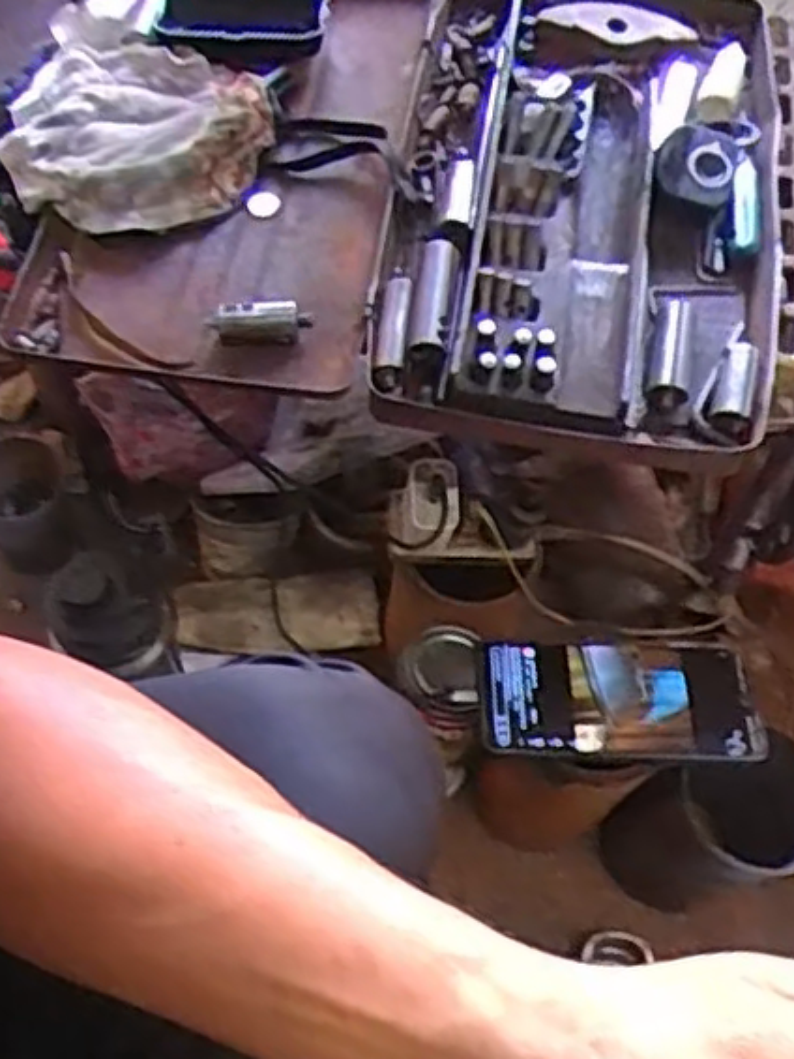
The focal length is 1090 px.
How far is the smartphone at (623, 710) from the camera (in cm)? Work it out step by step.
Edges: (480, 704), (754, 704)
Actual span across the view ~ 16.9 cm
Span in the image = 754 - 480 = 274 px
Depth = focal length * actual span / span in the image = 1090 * 16.9 / 274 = 67.2 cm
